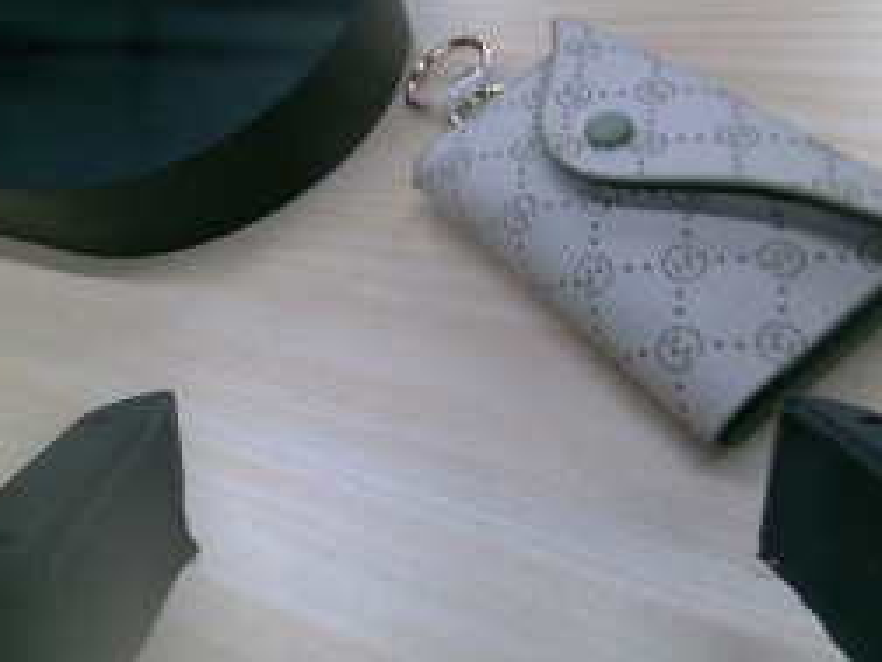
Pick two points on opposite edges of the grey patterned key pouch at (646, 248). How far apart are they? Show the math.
True size ≈ 6.0 cm
Endpoints: (581, 323), (766, 112)
Apparent size = √((766 − 581)² + (323 − 112)²) = 281 px
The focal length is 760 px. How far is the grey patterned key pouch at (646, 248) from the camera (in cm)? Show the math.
Depth = focal length × true size ÷ apparent size = 760 × 6.0 ÷ 281 = 16.2 cm
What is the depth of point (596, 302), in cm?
15.8
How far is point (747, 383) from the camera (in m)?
0.139
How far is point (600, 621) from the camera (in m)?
0.142
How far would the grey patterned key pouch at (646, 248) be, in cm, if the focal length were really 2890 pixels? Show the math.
Depth = focal length × true size ÷ apparent size = 2890 × 6.0 ÷ 281 = 61.7 cm
